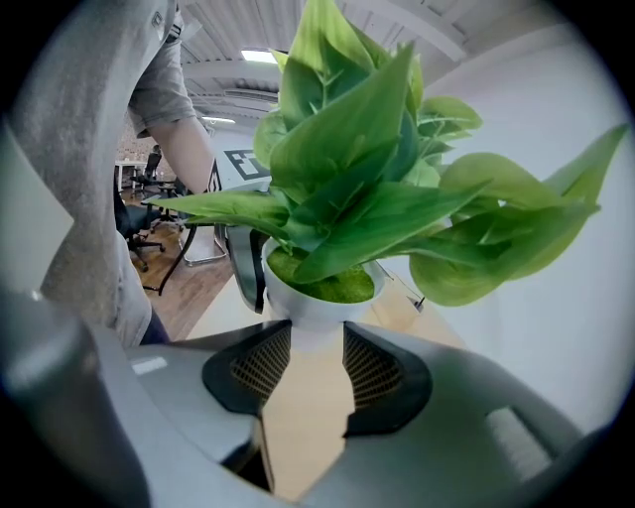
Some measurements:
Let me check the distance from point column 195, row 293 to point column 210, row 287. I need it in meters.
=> 0.142 metres.
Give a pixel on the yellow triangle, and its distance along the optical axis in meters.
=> I don't see the yellow triangle anywhere in the frame.
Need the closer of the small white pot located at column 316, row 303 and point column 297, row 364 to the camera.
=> The small white pot located at column 316, row 303.
